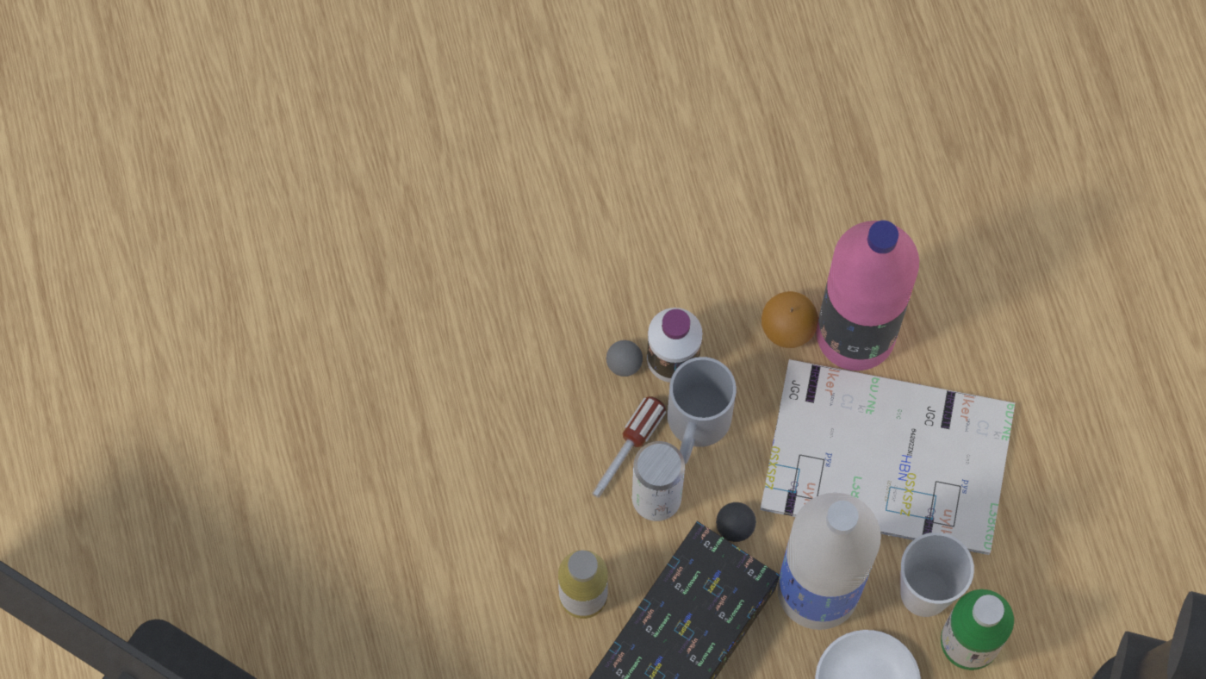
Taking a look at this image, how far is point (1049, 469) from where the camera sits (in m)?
3.056

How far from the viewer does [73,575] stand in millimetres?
3017

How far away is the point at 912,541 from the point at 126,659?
82.4 centimetres

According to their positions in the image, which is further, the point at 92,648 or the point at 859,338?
the point at 859,338

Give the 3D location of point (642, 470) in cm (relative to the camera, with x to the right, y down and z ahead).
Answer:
(4.0, 13.4, 291.6)

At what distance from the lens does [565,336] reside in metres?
3.102

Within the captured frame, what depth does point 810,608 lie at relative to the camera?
2919mm

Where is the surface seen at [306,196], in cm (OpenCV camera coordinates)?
(-33.0, -16.0, 315.2)

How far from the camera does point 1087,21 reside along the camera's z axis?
3.220 metres

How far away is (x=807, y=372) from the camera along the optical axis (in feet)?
10.101

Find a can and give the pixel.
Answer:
[657, 481]

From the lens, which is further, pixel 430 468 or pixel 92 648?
pixel 430 468

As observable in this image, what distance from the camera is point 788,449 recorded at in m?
3.052

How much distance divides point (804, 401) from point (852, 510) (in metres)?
0.362

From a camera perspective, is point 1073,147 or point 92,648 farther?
point 1073,147

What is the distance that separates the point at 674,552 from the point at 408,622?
29.5cm

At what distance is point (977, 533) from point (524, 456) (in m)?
0.493

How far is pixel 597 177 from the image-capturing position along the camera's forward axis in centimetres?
316.0
